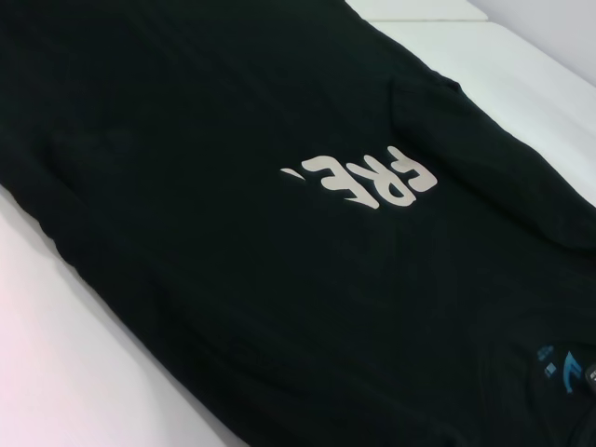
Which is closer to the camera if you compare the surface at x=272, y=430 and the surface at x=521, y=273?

the surface at x=272, y=430

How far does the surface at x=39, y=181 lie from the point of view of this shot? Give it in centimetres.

27.0 centimeters

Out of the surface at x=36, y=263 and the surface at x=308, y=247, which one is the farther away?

the surface at x=308, y=247

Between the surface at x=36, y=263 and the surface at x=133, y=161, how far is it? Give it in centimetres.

8.5 centimeters

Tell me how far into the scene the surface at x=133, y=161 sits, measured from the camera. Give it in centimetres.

30.7 centimeters

